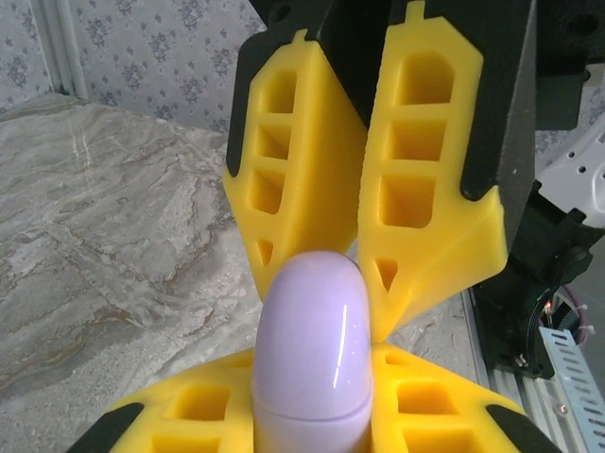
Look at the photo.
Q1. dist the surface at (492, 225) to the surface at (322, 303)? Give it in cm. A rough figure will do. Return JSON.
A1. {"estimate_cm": 3}

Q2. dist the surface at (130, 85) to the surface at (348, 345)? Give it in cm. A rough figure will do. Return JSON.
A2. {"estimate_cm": 78}

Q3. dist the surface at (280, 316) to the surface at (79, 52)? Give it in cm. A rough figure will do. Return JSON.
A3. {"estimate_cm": 82}

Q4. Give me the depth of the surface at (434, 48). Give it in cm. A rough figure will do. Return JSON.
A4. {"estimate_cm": 7}

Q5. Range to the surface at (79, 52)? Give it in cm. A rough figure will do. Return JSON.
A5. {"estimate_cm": 69}

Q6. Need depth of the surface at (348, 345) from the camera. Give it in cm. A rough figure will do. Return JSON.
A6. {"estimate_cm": 6}

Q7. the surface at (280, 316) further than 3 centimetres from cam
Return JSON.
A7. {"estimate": true}

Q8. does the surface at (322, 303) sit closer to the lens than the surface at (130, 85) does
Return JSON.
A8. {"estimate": true}

